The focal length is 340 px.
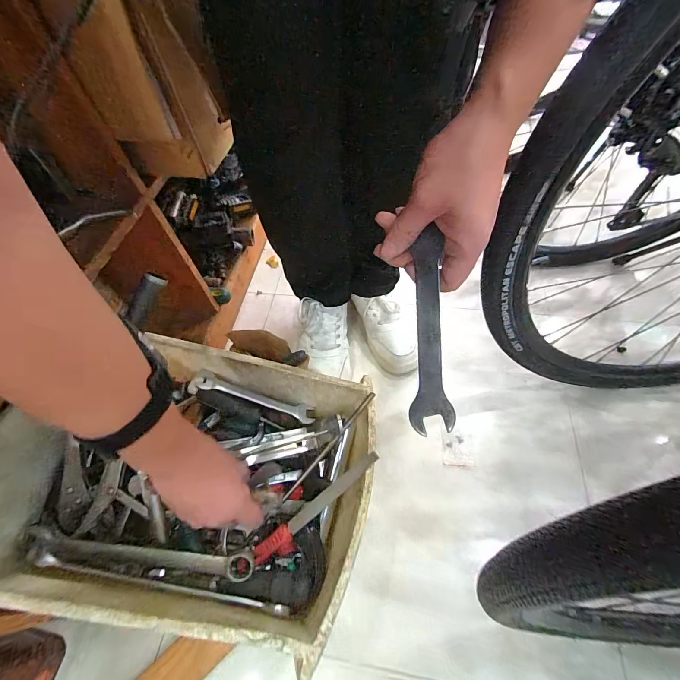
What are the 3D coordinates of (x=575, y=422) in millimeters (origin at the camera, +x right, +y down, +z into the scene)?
(416, 147, 592)

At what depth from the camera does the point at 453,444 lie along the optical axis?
580 millimetres

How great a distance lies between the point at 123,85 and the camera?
1.167 feet

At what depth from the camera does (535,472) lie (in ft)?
1.80

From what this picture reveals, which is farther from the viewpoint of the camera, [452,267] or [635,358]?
[635,358]

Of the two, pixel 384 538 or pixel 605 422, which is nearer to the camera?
pixel 384 538

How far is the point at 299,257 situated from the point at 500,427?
1.498 feet

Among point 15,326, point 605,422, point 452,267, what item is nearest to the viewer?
point 15,326

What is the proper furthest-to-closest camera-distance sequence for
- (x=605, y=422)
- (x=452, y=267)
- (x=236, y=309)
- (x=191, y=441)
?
(x=236, y=309) > (x=605, y=422) > (x=191, y=441) > (x=452, y=267)

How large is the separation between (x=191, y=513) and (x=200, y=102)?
452mm

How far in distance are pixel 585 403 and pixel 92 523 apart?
787mm

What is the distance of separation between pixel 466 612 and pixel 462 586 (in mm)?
29

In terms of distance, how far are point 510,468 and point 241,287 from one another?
2.119 feet

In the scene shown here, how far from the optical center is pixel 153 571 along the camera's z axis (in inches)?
15.94

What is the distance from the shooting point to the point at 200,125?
16.15 inches

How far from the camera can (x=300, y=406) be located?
0.51m

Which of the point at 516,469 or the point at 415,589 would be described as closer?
the point at 415,589

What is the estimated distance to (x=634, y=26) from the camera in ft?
0.84

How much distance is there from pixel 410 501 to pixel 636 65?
56.8cm

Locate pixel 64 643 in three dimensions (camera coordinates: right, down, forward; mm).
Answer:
(-384, 423, 469)

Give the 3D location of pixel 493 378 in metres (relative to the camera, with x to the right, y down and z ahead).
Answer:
(0.287, 0.073, 0.628)

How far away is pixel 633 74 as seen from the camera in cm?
25.8

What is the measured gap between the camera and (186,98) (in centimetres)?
38.4
